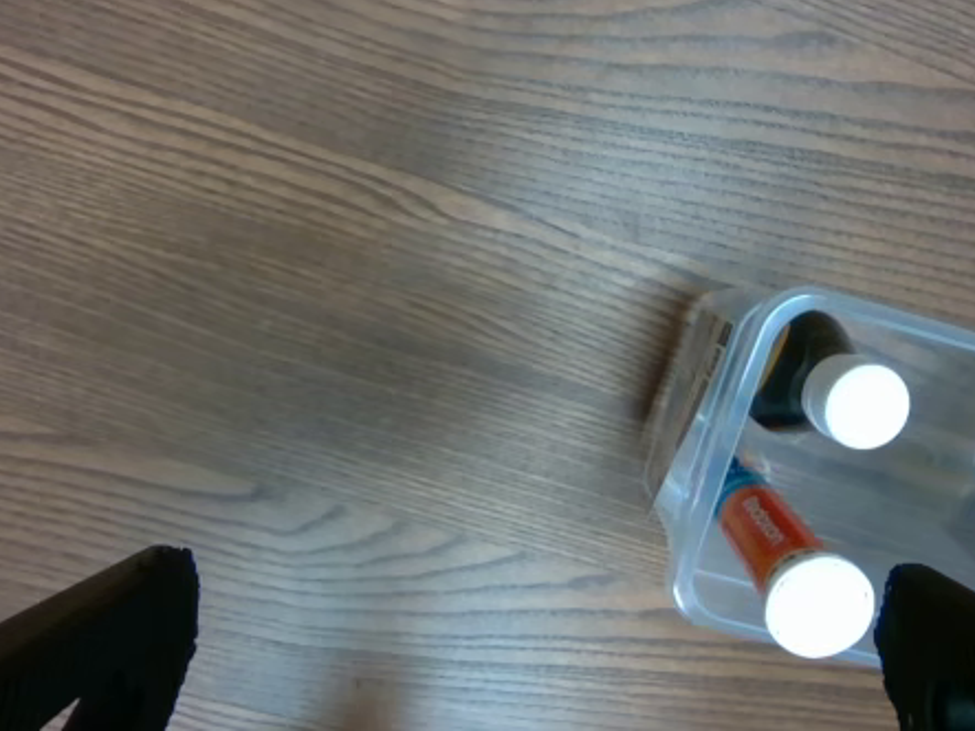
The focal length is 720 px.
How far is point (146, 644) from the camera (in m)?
0.084
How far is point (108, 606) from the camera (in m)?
0.077
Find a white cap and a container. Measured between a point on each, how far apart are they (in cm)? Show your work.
White cap: pixel (852, 393), depth ≈ 23.7 cm
Container: pixel (912, 500), depth ≈ 37.6 cm
Difference in the image plane ≈ 11.6 cm
Depth difference = 37.6 - 23.7 = 13.9 cm
Total distance = sqrt(difference in the image plane^2 + depth difference^2) = sqrt(11.6^2 + 13.9^2) = 18.1 cm
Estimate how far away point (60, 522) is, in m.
0.337
